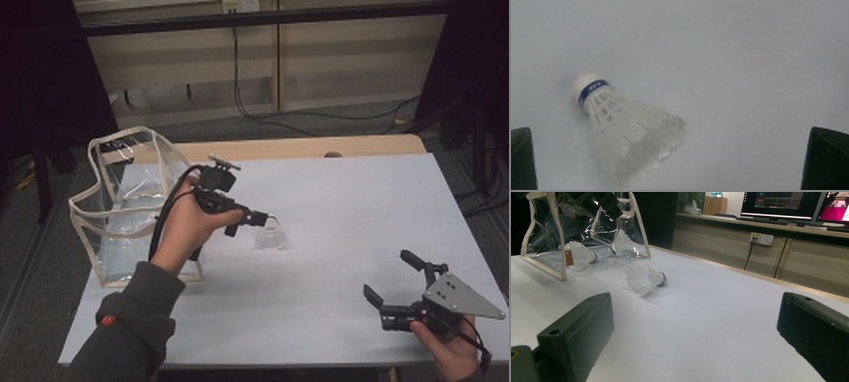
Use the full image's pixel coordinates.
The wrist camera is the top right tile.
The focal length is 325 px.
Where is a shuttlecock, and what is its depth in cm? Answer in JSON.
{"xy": [631, 130], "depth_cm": 18.5}
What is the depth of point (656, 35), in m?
0.278
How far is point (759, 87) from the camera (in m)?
0.285
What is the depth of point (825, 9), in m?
0.342
